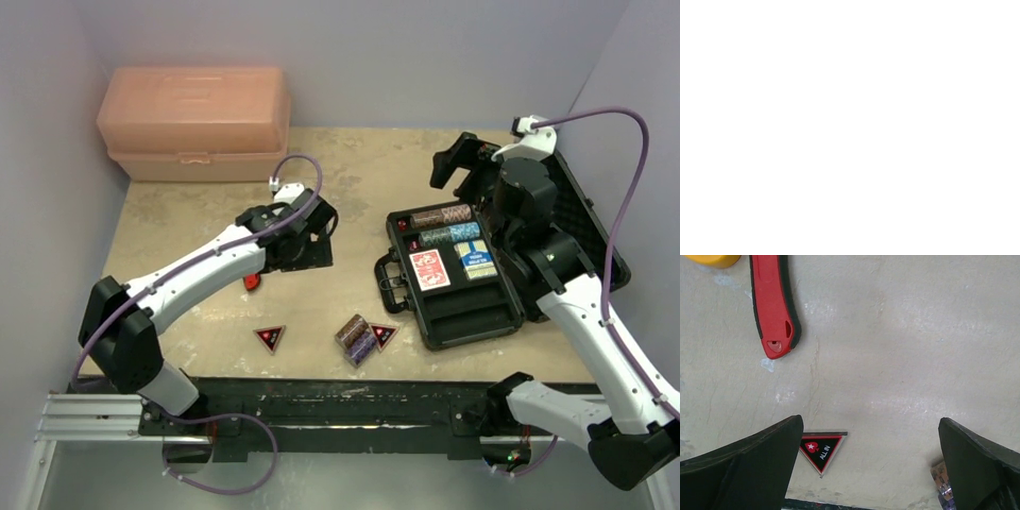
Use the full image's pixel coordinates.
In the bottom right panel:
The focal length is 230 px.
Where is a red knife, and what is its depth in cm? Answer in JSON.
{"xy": [773, 308], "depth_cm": 21.5}
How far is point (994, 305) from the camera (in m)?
0.24
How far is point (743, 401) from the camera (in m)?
0.26
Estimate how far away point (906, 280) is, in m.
0.23
